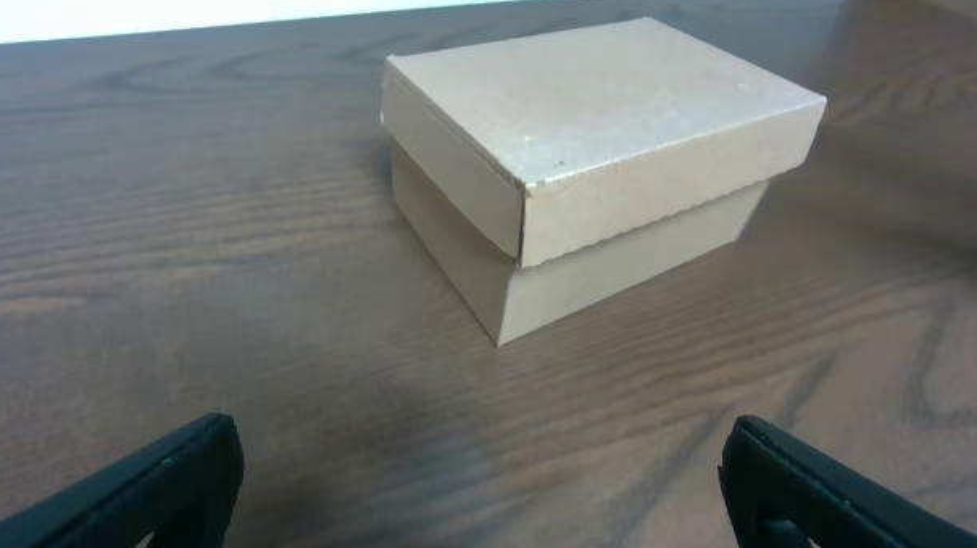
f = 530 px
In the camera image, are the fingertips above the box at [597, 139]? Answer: No.
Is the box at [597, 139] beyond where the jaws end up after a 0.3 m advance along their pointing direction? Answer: no
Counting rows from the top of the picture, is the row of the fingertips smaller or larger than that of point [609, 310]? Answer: The row number is larger for the fingertips.
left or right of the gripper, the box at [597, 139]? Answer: I'm going with right.
